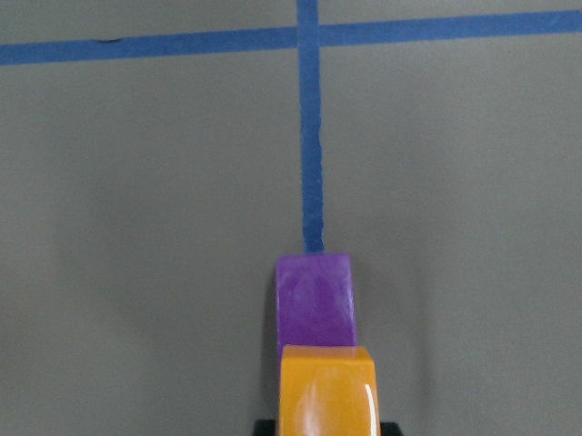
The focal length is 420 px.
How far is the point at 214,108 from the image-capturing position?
0.655 feet

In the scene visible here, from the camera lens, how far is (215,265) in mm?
200

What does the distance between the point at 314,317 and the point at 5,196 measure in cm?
16.2

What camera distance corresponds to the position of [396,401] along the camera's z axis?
19.4 cm

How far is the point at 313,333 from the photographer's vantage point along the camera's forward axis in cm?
17.4

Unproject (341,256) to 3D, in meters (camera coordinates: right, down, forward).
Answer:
(0.021, 0.017, 0.180)

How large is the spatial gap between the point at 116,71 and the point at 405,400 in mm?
207

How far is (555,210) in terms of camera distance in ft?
0.619

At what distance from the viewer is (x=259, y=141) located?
0.198 metres

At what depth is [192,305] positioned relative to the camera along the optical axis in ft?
0.657

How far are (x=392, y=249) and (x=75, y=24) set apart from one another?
7.36 inches

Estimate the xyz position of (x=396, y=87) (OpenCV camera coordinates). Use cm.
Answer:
(4.8, -6.0, 19.4)

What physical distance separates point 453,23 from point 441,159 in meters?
0.063

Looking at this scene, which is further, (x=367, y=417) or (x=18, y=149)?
(x=18, y=149)

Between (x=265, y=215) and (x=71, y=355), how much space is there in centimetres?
11.7

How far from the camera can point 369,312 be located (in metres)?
0.194

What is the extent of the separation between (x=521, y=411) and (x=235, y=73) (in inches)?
8.02

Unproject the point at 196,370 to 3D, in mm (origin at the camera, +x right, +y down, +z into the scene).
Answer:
(-45, 73, 200)

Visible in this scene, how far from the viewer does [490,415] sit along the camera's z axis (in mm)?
190
